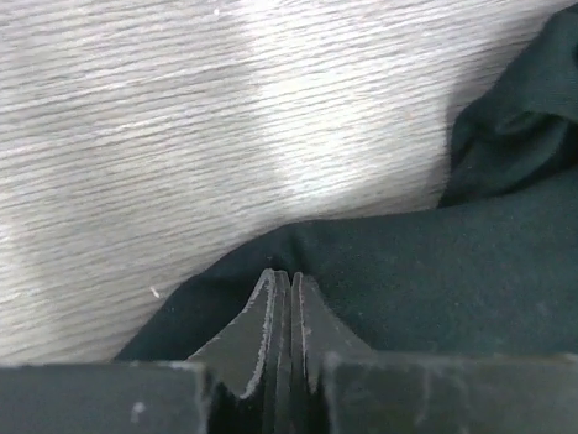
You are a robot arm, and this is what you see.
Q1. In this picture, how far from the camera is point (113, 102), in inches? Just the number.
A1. 5.4

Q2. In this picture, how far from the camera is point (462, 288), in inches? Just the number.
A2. 6.3

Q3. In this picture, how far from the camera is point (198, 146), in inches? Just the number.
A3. 5.7

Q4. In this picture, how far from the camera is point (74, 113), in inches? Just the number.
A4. 5.4

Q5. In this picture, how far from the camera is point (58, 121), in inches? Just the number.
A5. 5.3

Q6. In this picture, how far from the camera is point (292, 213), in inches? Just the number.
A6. 6.2

